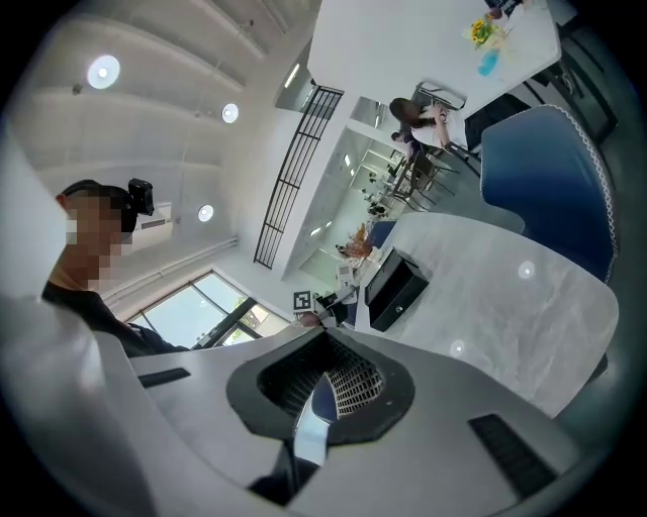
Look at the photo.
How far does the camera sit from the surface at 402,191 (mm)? I'd say 2451 millimeters.
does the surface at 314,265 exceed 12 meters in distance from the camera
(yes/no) no
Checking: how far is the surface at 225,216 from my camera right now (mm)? Close to 4762 millimeters.
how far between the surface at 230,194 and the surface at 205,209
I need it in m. 1.075 meters or so.
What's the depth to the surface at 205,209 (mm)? It's about 3618 millimeters away.
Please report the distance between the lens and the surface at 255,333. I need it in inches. Approximately 130.3 inches.
